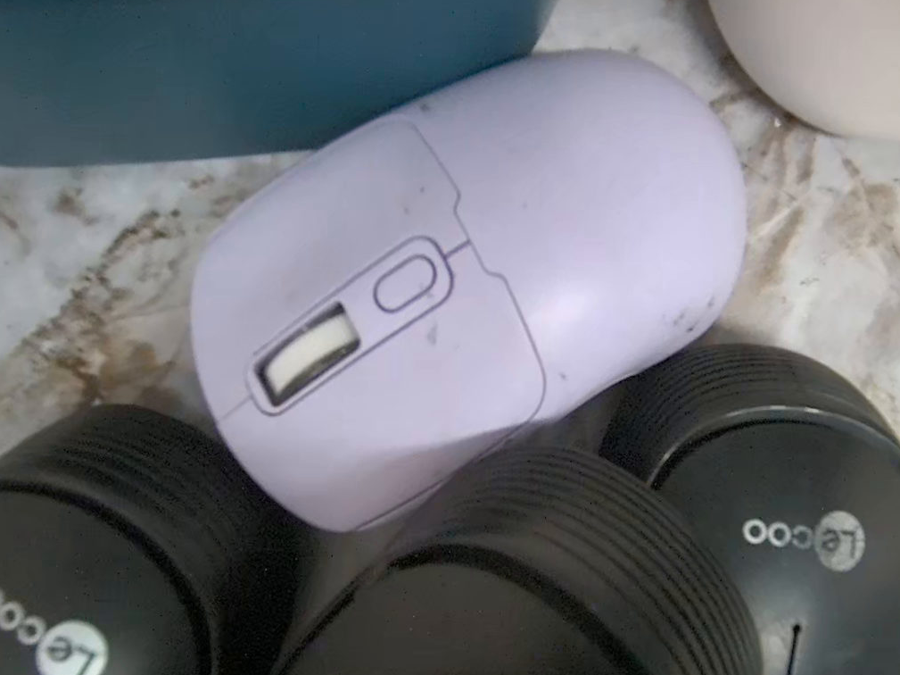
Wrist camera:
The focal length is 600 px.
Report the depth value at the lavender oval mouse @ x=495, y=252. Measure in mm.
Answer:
Its depth is about 90 mm.
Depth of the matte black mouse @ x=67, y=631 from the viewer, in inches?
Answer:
3.5 in or so.
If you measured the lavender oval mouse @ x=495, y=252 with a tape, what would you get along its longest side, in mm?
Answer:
Estimated 102 mm.
